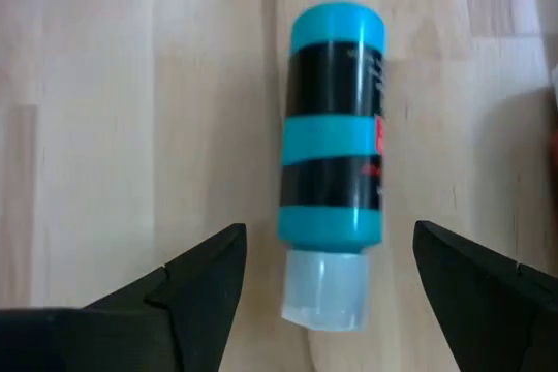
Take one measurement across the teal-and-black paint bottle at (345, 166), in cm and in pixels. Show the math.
Real size ≈ 3.0 cm
Edge pixels: (282, 165), (381, 167)
Apparent size = √((381 − 282)² + (167 − 165)²) = 99 px
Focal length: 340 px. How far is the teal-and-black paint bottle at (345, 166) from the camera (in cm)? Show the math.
Depth = focal length × real size / apparent size = 340 × 3.0 / 99 = 10.3 cm
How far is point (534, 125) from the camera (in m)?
0.136
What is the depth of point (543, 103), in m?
0.137
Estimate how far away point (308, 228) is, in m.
0.095
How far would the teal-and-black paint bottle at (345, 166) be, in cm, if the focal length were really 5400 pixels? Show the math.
Depth = focal length × real size / apparent size = 5400 × 3.0 / 99 = 163.6 cm
